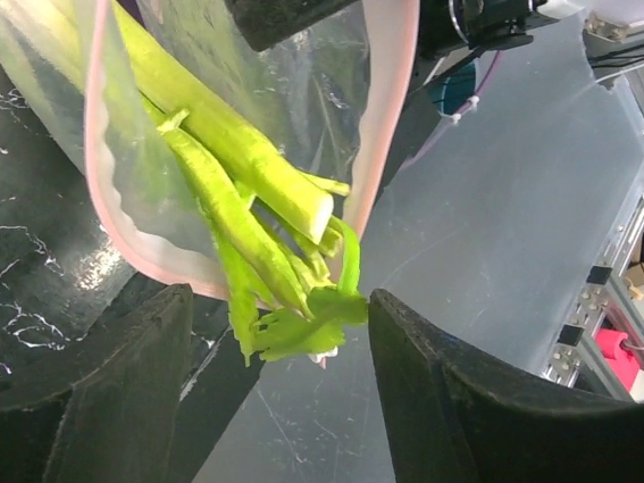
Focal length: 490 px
Q: Give me the depth of the surface at (601, 452). [mm]
A: The range from the camera to the surface at (601, 452) is 46 millimeters.
Q: Guess how far the surface at (428, 447) is from the lens. [mm]
A: The distance from the camera to the surface at (428, 447) comes out to 86 millimeters.
Q: At what distance from the camera does the surface at (181, 131) appear? [mm]
A: In this image, the depth of the surface at (181, 131) is roughly 154 millimeters.
Q: From this vantage point, how far off is the surface at (65, 228)? [mm]
A: The camera depth at the surface at (65, 228) is 344 millimeters.
Q: What distance separates the surface at (532, 364) from the surface at (516, 239)? [mm]
A: From the surface at (532, 364) to the surface at (516, 239) it is 181 millimeters.
Q: The surface at (181, 131) from the surface at (428, 447), distance? [mm]
A: The surface at (181, 131) and the surface at (428, 447) are 117 millimeters apart.
